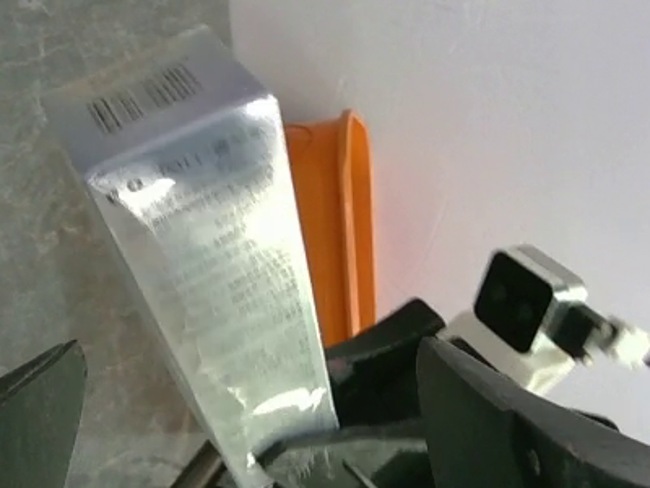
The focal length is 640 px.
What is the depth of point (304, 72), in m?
0.872
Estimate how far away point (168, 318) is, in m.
0.159
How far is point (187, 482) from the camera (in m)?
0.626
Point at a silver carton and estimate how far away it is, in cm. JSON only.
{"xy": [173, 135], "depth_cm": 12.6}
